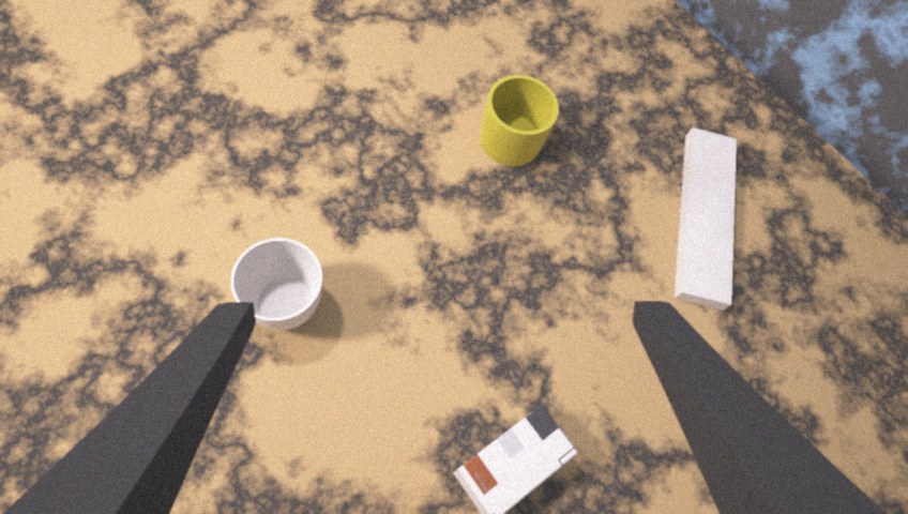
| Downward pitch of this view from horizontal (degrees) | 65 degrees |
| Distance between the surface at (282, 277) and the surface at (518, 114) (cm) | 19.3 cm |
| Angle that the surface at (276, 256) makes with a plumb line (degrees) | 9 degrees |
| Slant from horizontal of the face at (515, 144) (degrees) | 89 degrees |
